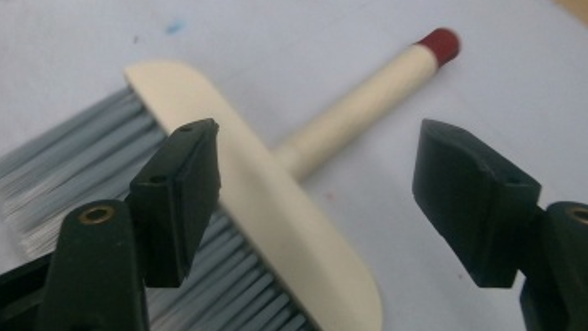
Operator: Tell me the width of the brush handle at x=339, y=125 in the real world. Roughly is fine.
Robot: 2 cm
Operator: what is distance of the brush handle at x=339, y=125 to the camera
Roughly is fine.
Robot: 19 cm
